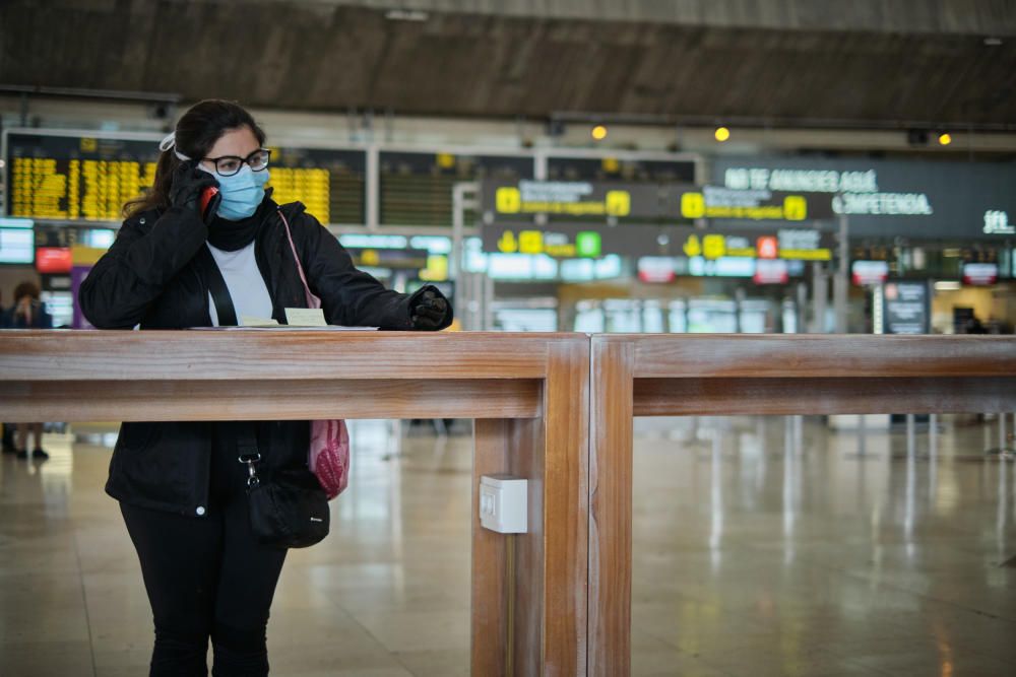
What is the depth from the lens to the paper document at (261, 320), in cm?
187.2
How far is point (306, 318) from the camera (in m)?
1.953
